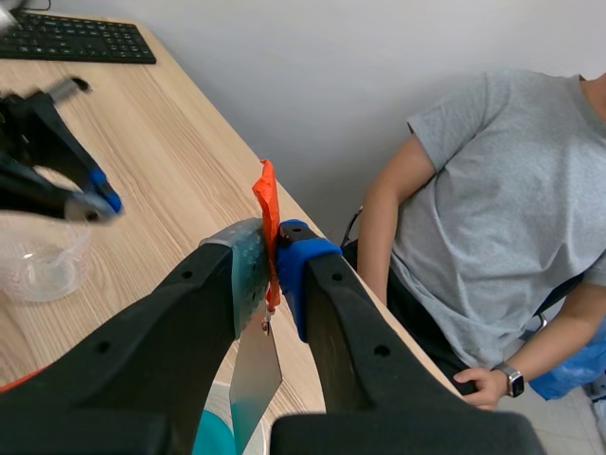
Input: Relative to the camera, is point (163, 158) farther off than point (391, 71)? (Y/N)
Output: N
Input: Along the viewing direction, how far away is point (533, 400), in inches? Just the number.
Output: 65.3
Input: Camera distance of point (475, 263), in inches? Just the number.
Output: 28.5
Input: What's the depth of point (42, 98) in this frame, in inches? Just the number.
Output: 9.3
